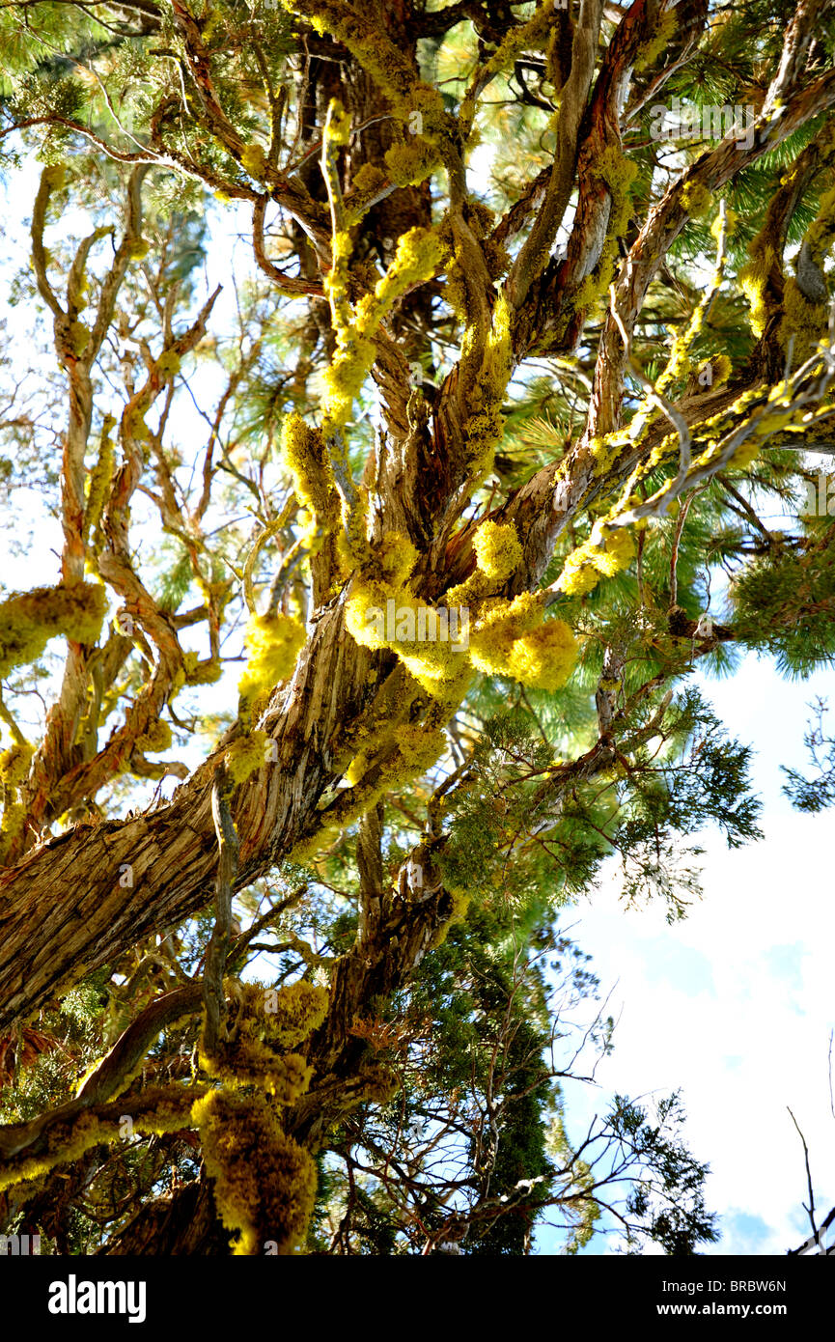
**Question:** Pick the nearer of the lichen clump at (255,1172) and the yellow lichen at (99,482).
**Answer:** The lichen clump

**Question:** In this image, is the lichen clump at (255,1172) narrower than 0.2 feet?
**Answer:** No

